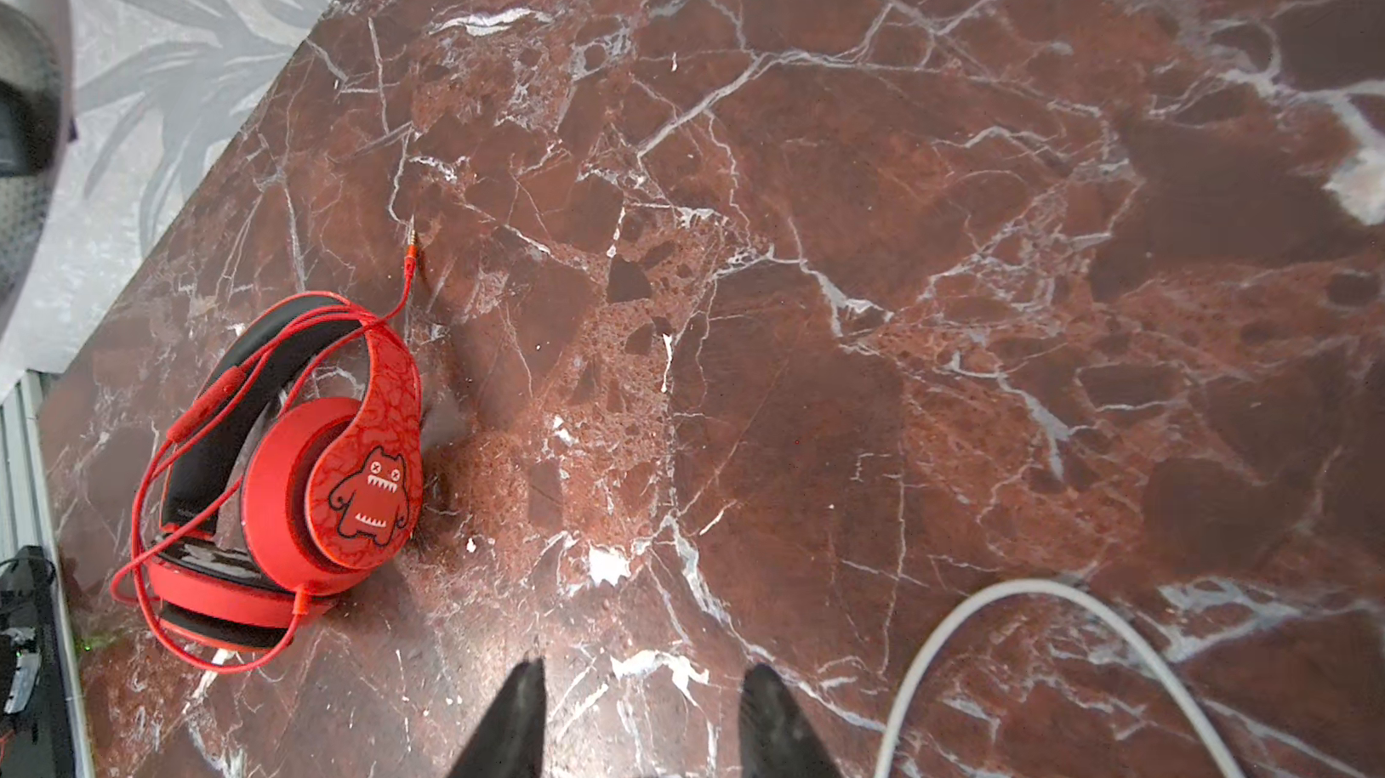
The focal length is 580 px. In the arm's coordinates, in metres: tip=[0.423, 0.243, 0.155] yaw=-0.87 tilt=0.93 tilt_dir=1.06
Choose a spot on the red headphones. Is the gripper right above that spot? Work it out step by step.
Red headphones: pixel (329, 485)
Where the gripper would land: (793, 640)
Error right in the picture ≈ -0.179 m
Error up in the picture ≈ 0.059 m
Picture right, in the arm's axes = (cos(yaw), sin(yaw)) = (cos(-0.87), sin(-0.87)) = (0.645, -0.764)
Picture up, in the arm's axes = (-sin(yaw), cos(yaw)) = (0.764, 0.645)
Move = error right · picture right + error up · picture up = -0.179 · (0.645, -0.764) + 0.059 · (0.764, 0.645) = (-0.070, 0.175) m
New position = tip + move = (0.423, 0.243) + (-0.070, 0.175) = (0.353, 0.418) m
Length of the move = √((-0.070)² + 0.175²) = 0.188 m
Lined up (within 0.02 m)? 0.188 ≥ 0.02, so no
